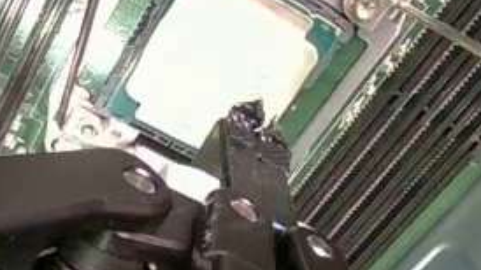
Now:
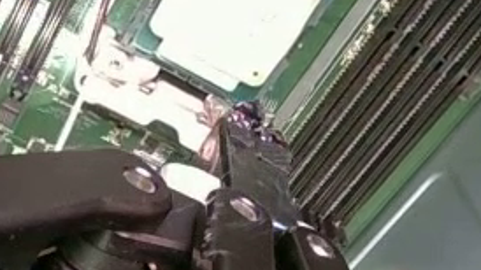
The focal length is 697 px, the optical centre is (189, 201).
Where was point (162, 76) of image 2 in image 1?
[141, 141]
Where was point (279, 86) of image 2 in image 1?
hidden
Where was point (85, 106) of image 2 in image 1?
hidden
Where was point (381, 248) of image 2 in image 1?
out of view
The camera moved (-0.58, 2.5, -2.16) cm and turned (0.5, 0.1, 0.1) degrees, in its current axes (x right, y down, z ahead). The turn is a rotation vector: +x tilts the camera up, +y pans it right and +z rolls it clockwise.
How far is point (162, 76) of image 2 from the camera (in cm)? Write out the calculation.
Match in image 1: (141, 141)
Lens distortion: small
Without the rotation = (141, 141) rotated by (-0.5, -0.1, -0.1) degrees = (140, 147)
Disparity in y = 147 - 76 = 71 px
Pixels from centre = 147 - 201 = -54 px
Depth = (focal length * move down - pixels from centre * move ahead) / disparity = (697 * 2.5 - (-54) * (-2.16)) / 71 = (1742.5 - 116.64) / 71 = 1625.86 / 71 = 22.9 cm
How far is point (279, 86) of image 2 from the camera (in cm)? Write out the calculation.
Match in image 1: hidden, so can't triangulate
Depth by eye ~ 23.4 cm
